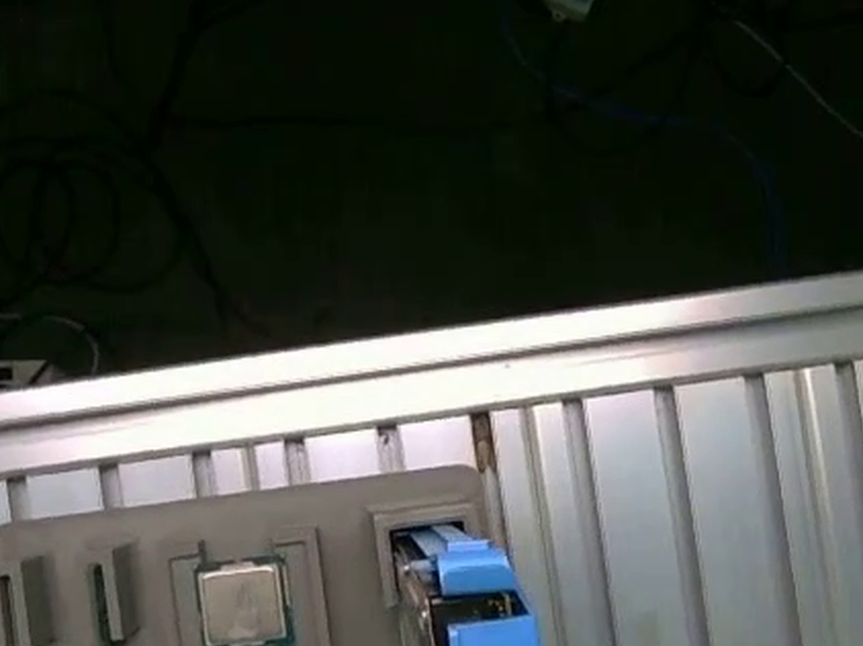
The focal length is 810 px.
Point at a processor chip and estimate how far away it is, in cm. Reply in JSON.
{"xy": [244, 593], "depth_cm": 32.1}
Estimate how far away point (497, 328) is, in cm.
34.5
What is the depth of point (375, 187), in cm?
117.7
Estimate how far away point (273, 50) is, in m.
1.176
